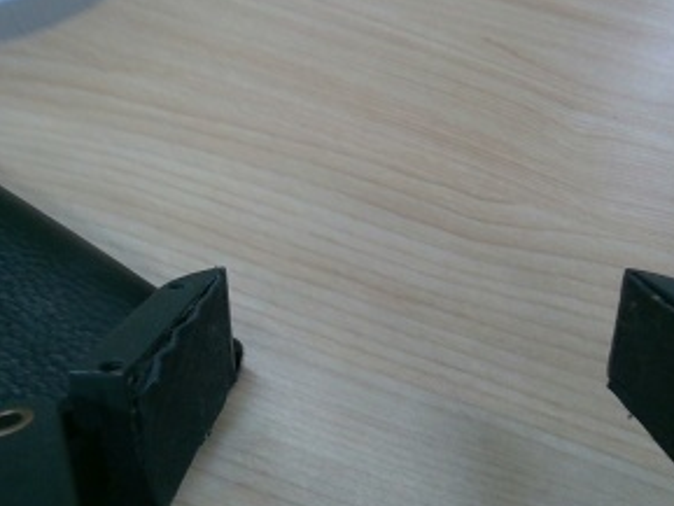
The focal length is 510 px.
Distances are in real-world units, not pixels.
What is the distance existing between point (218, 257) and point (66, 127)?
0.08 metres

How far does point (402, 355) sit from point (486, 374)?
0.077 feet

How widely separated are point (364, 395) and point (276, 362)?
0.03m

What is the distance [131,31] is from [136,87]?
38mm

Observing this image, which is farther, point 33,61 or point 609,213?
point 33,61

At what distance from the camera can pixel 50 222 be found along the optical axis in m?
0.14

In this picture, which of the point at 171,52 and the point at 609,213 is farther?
the point at 171,52

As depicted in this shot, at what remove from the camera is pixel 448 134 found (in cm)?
19.0

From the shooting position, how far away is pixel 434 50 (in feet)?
0.73

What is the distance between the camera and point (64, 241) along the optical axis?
0.452 feet

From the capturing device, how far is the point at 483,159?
0.18 meters

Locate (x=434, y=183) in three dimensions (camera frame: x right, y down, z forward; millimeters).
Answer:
(34, -24, 175)

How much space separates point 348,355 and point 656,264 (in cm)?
10.5

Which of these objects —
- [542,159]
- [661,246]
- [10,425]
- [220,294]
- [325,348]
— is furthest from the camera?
[542,159]

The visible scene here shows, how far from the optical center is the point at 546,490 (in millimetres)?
117

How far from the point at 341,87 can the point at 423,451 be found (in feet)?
0.47

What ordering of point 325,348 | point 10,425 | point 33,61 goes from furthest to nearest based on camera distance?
point 33,61 > point 325,348 > point 10,425

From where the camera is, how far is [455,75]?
0.21 metres

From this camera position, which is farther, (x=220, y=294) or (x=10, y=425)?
(x=220, y=294)

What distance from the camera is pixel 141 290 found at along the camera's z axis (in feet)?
0.42

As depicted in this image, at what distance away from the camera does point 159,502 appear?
0.225ft

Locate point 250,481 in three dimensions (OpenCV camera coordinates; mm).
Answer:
(-20, 53, 118)

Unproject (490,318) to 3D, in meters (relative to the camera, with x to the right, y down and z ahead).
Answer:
(0.045, 0.019, 0.144)
